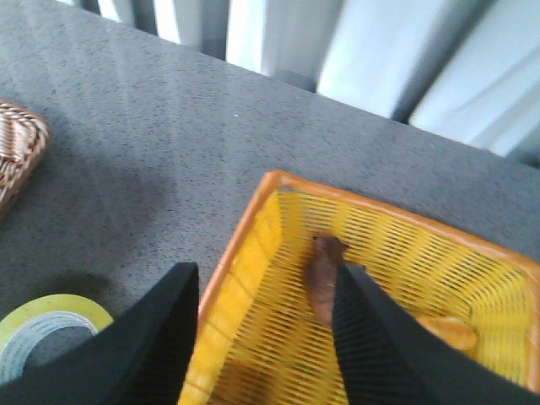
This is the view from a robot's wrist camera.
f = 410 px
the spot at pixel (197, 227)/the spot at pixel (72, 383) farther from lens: The spot at pixel (197, 227).
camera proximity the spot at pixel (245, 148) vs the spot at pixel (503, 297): The spot at pixel (503, 297).
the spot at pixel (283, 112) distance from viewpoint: 0.539 m.
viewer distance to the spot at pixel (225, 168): 0.490 m.
